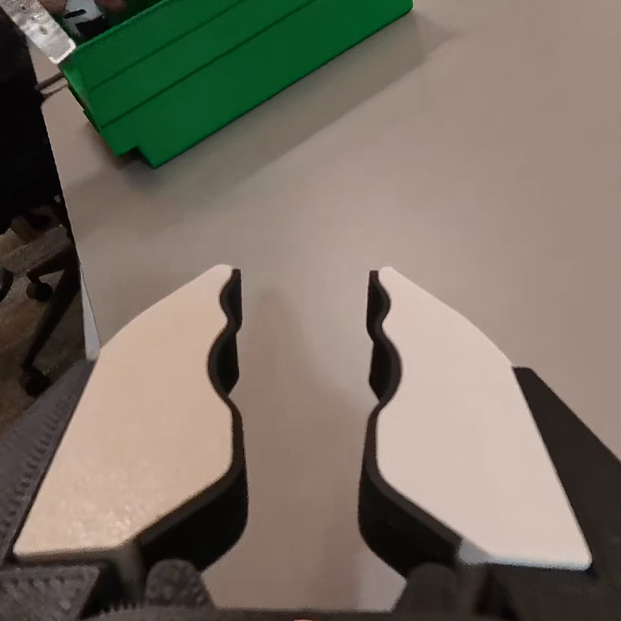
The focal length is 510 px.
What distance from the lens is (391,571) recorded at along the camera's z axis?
0.173 meters

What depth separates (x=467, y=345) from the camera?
0.330ft

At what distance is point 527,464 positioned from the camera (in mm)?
76

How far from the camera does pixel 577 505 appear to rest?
7.1 cm

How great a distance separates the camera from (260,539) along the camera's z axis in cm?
19.4

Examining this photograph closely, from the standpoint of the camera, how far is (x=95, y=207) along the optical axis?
400mm

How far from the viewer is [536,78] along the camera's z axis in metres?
0.321

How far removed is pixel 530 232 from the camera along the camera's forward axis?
0.801 ft

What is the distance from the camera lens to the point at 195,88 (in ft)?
1.239
